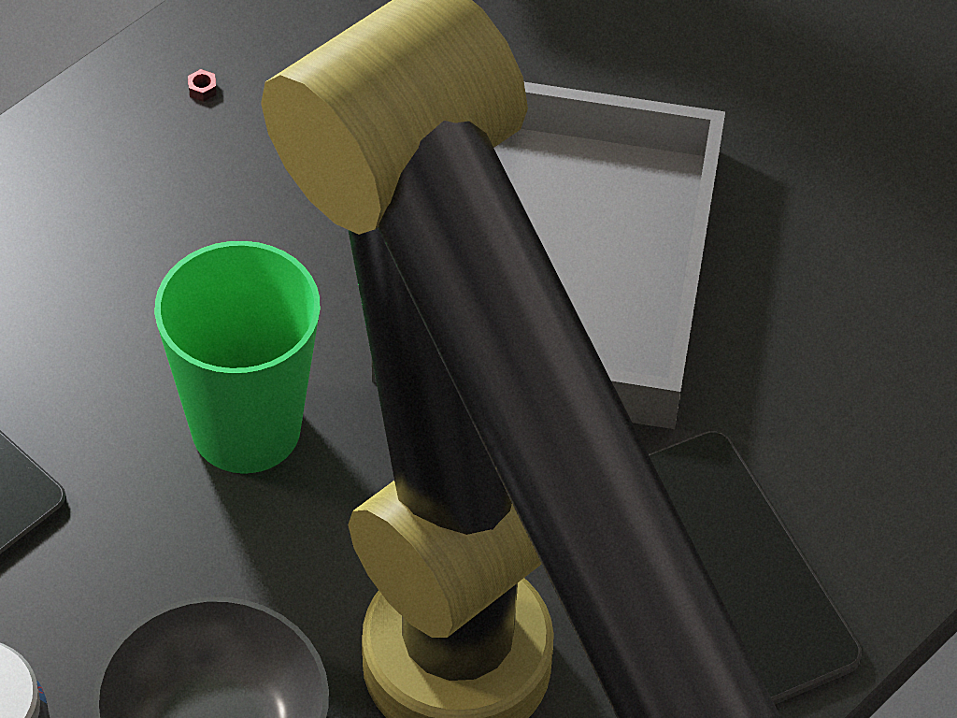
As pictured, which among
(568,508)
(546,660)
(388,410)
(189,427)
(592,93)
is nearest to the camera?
(568,508)

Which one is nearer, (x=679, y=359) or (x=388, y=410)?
(x=388, y=410)

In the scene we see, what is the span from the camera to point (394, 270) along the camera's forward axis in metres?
1.181

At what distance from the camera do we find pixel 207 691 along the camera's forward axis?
143.5 cm

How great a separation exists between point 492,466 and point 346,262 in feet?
1.140

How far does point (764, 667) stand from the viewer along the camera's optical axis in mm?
1447

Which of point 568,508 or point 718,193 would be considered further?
point 718,193

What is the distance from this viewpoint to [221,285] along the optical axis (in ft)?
4.880

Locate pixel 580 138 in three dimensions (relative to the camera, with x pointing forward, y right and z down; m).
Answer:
(1.658, 0.060, -0.130)

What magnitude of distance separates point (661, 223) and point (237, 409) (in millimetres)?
304

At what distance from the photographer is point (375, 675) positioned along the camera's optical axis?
1412 millimetres

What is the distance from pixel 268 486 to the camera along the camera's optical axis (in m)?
1.513

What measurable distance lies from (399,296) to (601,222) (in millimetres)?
445

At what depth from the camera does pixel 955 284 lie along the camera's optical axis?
5.269 feet

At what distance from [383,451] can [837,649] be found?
26.8 cm

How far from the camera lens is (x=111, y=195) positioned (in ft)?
5.339

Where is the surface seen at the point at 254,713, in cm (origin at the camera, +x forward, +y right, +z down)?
(142.8, -11.4, 18.0)
